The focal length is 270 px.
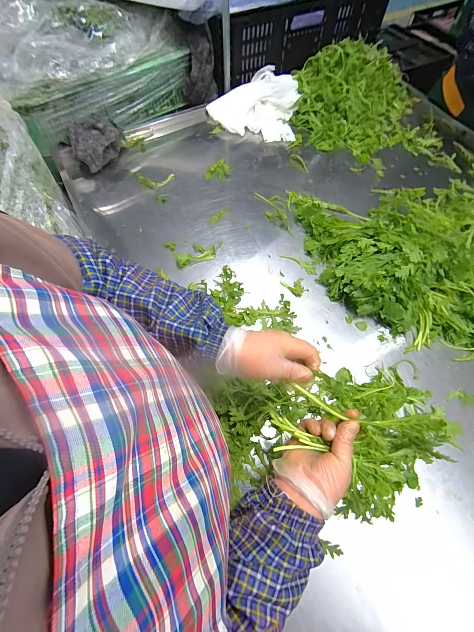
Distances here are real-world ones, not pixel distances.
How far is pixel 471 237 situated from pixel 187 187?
26.68 inches

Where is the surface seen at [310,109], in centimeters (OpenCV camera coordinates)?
(21.5, -60.1, 87.6)

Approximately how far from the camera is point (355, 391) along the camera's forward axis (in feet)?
1.582

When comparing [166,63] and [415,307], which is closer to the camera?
[415,307]

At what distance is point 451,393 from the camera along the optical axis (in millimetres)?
492

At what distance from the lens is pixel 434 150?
31.95 inches

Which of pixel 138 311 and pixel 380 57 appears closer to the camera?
pixel 138 311

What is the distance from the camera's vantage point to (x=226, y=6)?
0.793 meters

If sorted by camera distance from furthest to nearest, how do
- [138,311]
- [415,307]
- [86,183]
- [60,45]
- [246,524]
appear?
[86,183] > [60,45] > [415,307] > [138,311] > [246,524]

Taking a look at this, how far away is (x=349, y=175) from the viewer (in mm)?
774

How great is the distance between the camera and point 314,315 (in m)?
0.569

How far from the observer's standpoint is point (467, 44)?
701mm

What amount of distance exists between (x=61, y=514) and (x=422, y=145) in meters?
1.078

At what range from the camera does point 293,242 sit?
664 mm

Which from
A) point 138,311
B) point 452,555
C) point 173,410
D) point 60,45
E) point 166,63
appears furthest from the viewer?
point 166,63

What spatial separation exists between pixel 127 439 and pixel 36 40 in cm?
102.8

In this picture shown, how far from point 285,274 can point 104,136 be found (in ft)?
1.974

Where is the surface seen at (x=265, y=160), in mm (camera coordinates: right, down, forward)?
(76, -422, 806)

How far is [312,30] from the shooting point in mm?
922

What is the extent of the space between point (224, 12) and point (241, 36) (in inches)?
2.95

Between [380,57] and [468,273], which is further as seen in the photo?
[380,57]

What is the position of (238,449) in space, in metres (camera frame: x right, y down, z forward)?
(0.001, 0.220, 0.426)

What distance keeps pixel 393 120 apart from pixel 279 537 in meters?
1.096
